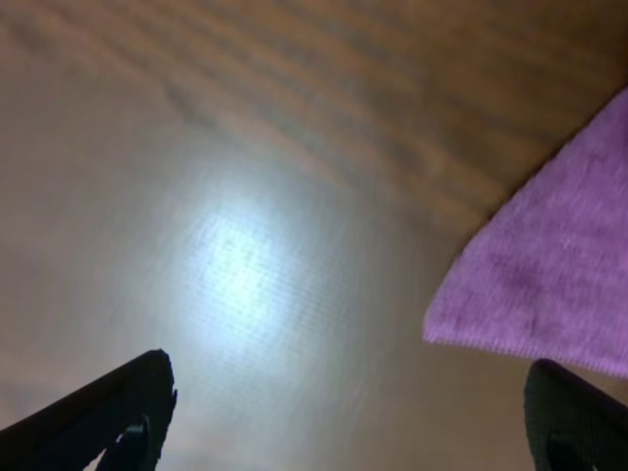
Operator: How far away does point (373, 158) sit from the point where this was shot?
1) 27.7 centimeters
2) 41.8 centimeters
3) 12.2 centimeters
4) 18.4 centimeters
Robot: 4) 18.4 centimeters
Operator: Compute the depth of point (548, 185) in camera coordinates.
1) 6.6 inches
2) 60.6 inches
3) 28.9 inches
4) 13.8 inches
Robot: 1) 6.6 inches
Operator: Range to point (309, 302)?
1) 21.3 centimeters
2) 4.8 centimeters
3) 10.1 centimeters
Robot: 1) 21.3 centimeters
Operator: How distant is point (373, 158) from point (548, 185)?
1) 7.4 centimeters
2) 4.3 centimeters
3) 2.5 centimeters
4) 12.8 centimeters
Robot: 1) 7.4 centimeters
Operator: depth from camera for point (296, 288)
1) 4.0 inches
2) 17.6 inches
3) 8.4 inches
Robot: 3) 8.4 inches
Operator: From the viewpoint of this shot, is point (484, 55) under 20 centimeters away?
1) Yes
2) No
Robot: 1) Yes
